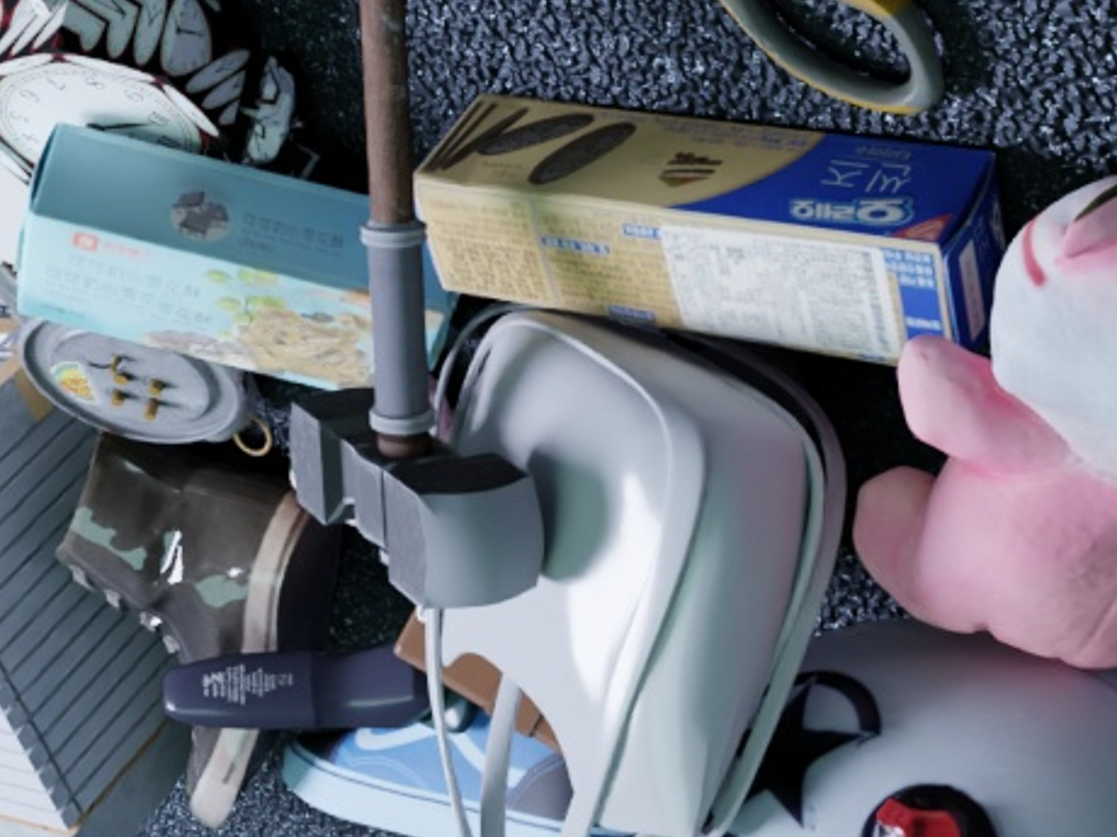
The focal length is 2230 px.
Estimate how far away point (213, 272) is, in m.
0.878
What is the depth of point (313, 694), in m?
0.989
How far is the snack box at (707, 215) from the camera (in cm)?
79.2
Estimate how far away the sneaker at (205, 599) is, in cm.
110.5
